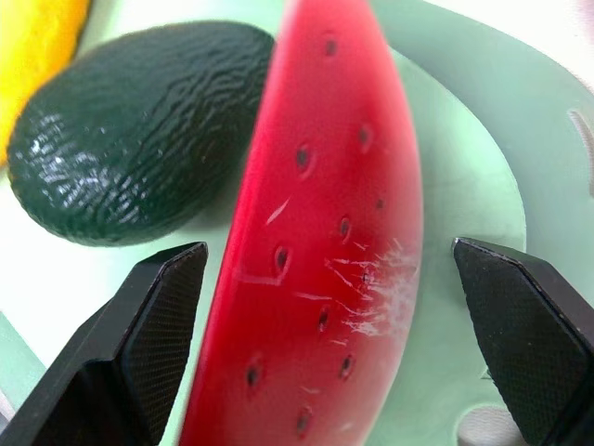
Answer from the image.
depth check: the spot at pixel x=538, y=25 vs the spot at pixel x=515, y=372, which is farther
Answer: the spot at pixel x=538, y=25
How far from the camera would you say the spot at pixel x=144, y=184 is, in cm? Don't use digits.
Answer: nine centimetres
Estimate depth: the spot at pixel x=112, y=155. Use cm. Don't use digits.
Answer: nine centimetres
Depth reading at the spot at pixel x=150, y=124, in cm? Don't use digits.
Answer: nine centimetres
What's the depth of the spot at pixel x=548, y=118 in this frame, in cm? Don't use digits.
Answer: ten centimetres
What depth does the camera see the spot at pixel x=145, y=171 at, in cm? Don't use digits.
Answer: nine centimetres
